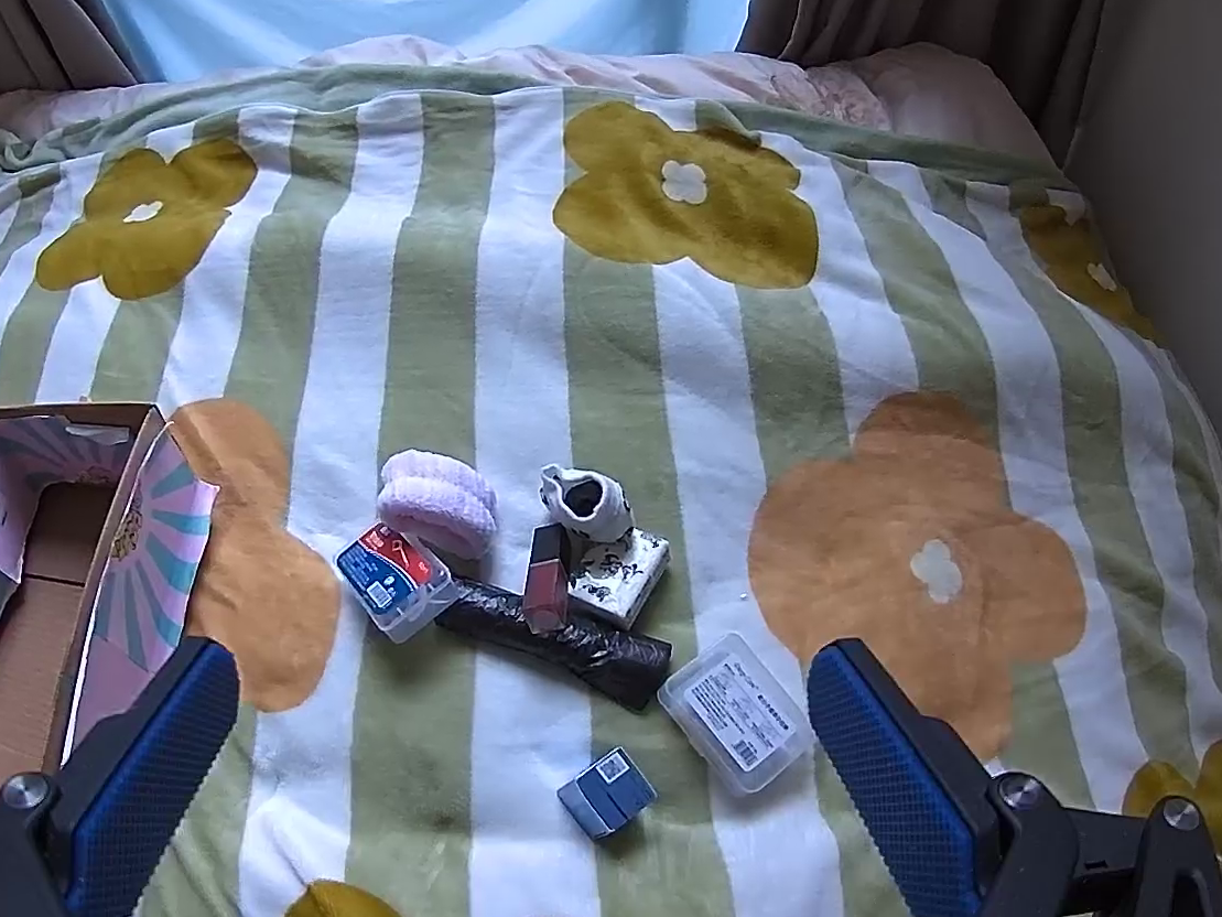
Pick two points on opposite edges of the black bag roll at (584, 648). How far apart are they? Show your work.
Physical size ≈ 13.5 cm
Edge pixels: (460, 594), (662, 682)
Apparent size = sqrt((662 - 460)^2 + (682 - 594)^2) = 220 px
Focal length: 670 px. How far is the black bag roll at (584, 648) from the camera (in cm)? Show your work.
Distance = focal length * physical size / apparent size = 670 * 13.5 / 220 = 41.1 cm
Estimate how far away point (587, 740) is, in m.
0.375
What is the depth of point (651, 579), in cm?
41.6
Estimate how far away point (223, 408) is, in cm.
50.3
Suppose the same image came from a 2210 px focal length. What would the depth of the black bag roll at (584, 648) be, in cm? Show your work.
Distance = focal length * physical size / apparent size = 2210 * 13.5 / 220 = 135.6 cm
